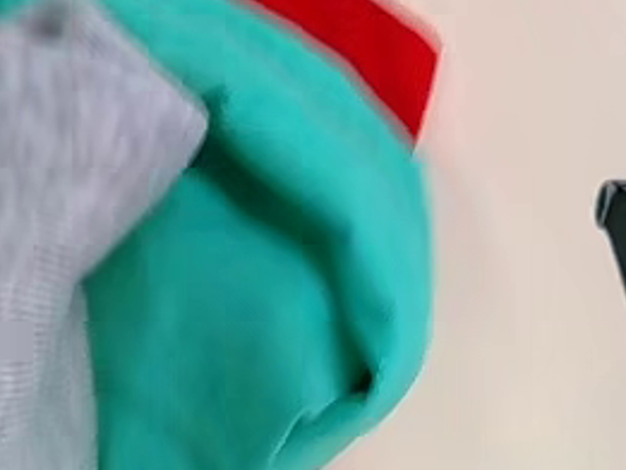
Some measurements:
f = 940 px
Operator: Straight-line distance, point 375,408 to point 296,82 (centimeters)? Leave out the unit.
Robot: 6.2
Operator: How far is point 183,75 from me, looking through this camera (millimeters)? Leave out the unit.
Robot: 167
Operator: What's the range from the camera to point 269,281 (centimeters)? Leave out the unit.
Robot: 16.9
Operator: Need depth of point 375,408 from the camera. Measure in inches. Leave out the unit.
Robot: 6.9
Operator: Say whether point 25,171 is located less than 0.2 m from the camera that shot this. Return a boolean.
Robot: true
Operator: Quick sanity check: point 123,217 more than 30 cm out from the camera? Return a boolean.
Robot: false
